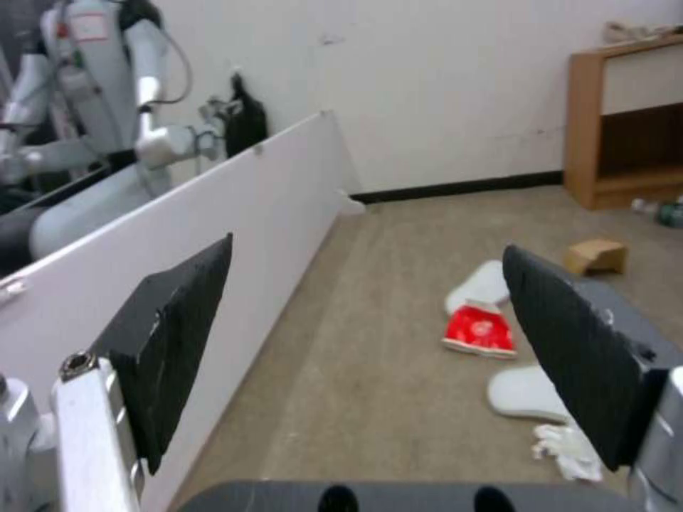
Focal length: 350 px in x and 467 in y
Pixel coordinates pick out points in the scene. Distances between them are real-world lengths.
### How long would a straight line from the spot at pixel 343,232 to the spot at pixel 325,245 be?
0.13 m.

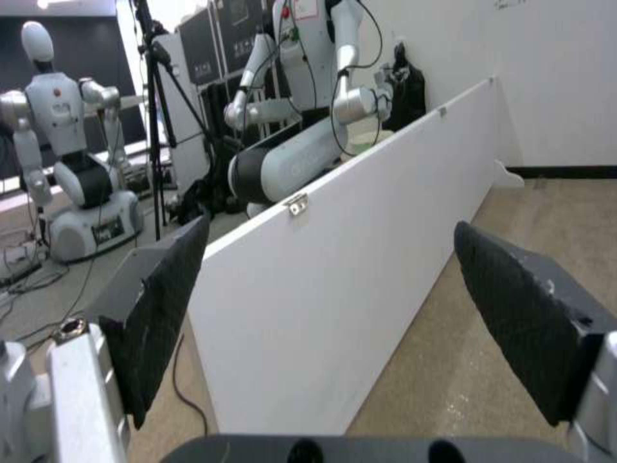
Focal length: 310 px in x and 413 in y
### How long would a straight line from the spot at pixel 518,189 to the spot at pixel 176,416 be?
1.61 m.

